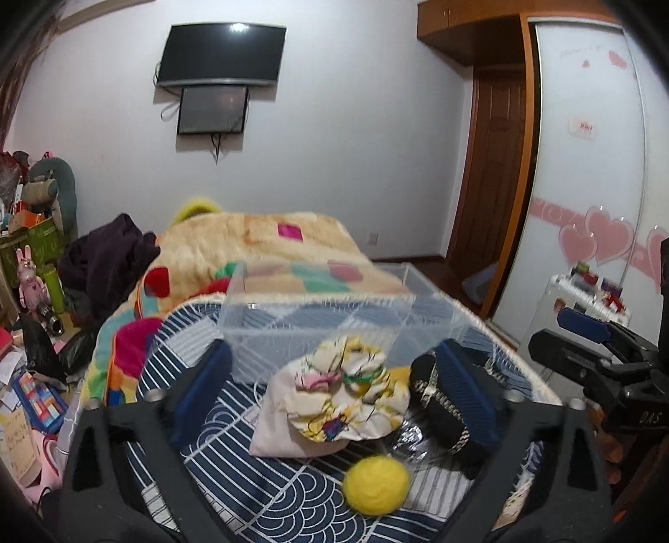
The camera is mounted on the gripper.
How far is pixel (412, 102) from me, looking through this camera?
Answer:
1.633 m
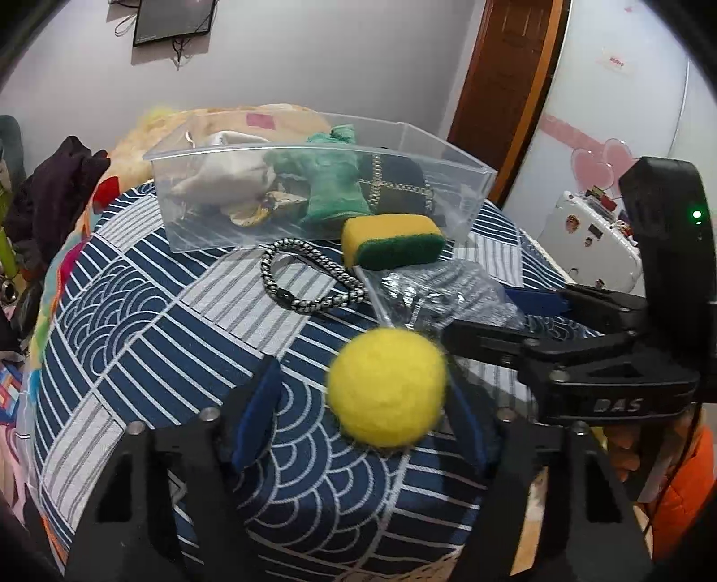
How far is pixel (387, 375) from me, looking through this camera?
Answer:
0.093 m
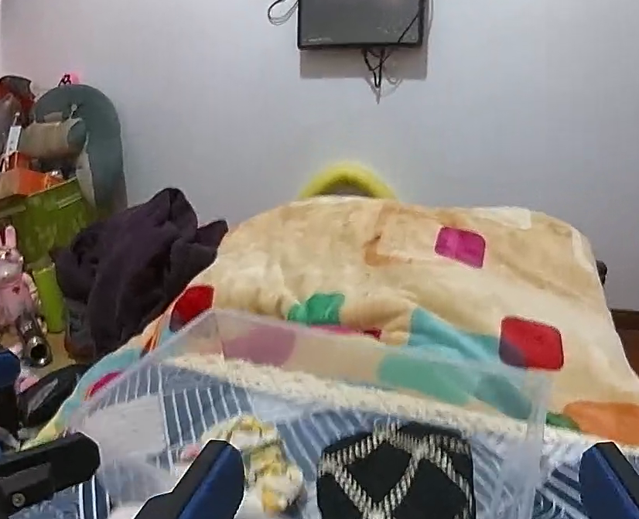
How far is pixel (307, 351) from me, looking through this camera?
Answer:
0.353 m
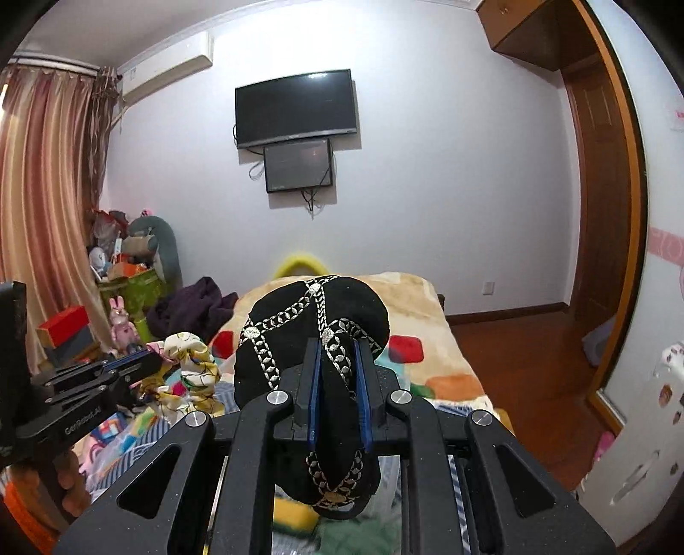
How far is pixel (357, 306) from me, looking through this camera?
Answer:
0.138 m
